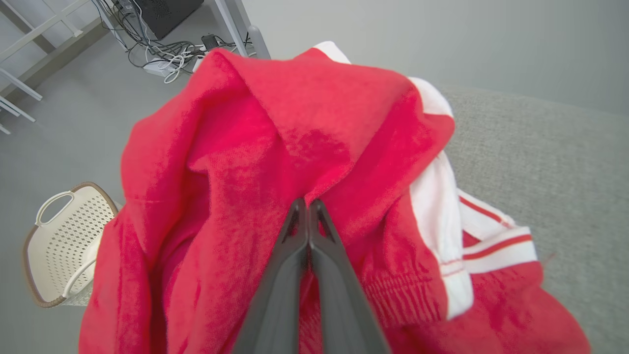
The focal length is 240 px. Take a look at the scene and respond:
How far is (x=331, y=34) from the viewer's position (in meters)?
0.56

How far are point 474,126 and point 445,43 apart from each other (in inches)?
16.01

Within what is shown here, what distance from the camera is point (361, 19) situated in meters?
0.50

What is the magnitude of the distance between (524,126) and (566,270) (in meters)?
0.10

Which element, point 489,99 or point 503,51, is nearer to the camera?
point 489,99

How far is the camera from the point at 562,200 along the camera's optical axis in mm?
126

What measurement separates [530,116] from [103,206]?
878 millimetres

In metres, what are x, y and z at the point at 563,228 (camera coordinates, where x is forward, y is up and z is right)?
(0.118, -0.021, 0.128)

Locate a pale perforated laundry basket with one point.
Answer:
[59,246]

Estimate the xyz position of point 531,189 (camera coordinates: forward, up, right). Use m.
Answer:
(0.134, -0.001, 0.124)

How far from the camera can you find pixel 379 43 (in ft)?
1.73

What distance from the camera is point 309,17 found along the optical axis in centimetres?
56.3

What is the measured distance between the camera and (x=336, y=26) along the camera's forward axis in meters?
0.55

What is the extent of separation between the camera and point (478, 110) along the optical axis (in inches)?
6.94

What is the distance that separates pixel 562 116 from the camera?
15.8cm

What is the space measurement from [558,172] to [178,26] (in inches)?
80.86

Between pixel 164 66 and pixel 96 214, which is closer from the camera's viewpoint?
pixel 96 214
